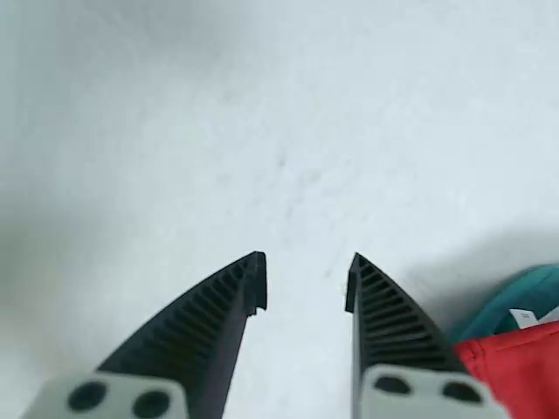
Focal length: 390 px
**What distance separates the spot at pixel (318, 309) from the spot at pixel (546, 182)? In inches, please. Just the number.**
7.0

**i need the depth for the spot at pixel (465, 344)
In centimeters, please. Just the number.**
22.5

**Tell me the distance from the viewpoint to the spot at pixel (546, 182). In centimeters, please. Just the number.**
26.9

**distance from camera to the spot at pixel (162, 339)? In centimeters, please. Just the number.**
9.1

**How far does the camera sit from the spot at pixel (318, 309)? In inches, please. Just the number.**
10.2

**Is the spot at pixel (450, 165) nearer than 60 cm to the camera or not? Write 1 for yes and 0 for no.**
1

